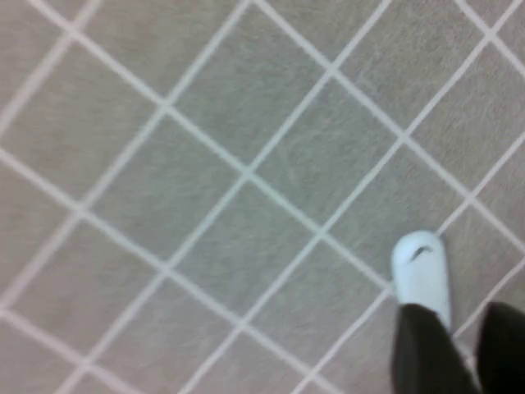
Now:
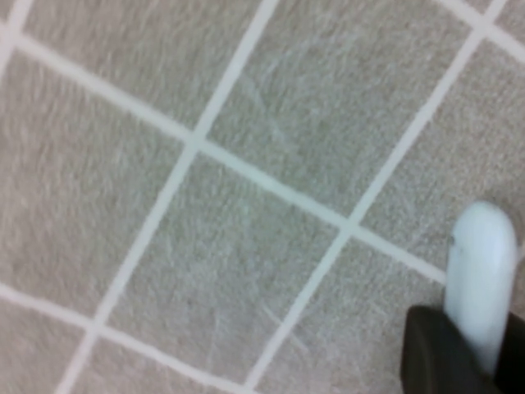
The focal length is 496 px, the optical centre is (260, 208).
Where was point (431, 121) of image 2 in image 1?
[371, 181]
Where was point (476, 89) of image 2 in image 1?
[396, 169]
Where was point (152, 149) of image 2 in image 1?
[224, 174]
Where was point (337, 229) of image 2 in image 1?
[314, 233]
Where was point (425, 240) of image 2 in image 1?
[361, 246]
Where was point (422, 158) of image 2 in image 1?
[365, 201]
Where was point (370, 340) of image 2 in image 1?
[323, 301]
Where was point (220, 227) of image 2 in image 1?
[251, 222]
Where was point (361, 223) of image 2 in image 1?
[327, 232]
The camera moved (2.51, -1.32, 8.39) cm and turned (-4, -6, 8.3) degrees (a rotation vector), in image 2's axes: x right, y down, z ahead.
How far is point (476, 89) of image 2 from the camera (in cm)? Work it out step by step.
Same point in image 1: (396, 169)
Lens distortion: small
Without the rotation = (396, 169) rotated by (4, 6, -8.3) degrees = (445, 108)
Shift in x = 445 − 476 = -31 px
Pixels from centre = 445 − 260 = 185 px
Depth = (focal length × move right − pixels from centre × move ahead) ÷ shift = (496 × 2.51 − 185 × 8.39) ÷ (-31) = (1244.96 − 1552.15) ÷ (-31) = -307.19 ÷ (-31) = 9.9 cm
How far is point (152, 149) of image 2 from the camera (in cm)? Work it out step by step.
Same point in image 1: (224, 174)
Lens distortion: small
Without the rotation = (224, 174) rotated by (4, 6, -8.3) degrees = (269, 141)
Shift in x = 269 − 152 = 117 px
Pixels from centre = 269 − 260 = 9 px
Depth = (focal length × move right − pixels from centre × move ahead) ÷ shift = (496 × 2.51 − 9 × 8.39) ÷ 117 = (1244.96 − 75.51) ÷ 117 = 1169.45 ÷ 117 = 10.0 cm
